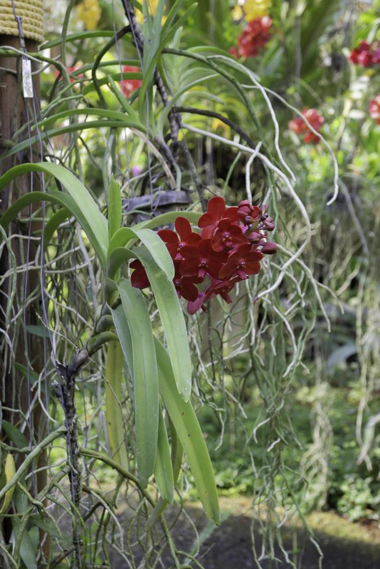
object width the white plastic label tag near column 27, row 79:
1 cm.
distance from camera to the small red bloom near column 201, row 260:
104 cm.
the red orchid cluster near column 215, row 251 length estimate:
16 cm.
true width of the small red bloom near column 201, row 260:
5 cm.
